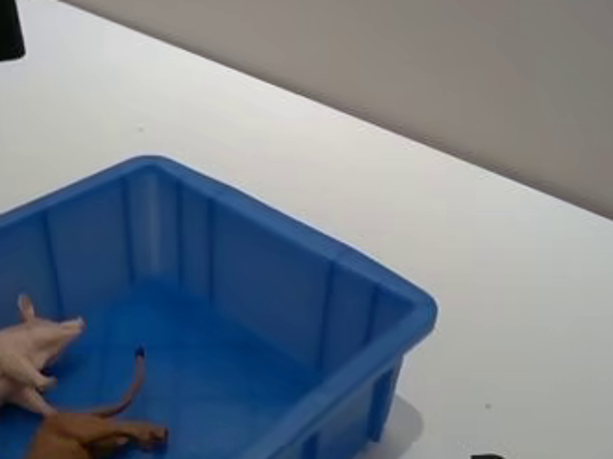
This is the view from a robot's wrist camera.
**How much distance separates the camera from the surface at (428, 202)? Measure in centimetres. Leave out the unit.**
50.1

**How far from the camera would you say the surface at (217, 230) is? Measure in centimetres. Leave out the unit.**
35.8

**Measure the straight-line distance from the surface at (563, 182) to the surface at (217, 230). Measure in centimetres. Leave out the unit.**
28.1

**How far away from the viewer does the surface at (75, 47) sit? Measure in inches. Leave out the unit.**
26.3

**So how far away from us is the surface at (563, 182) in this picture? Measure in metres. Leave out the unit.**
0.523

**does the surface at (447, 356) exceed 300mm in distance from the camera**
yes

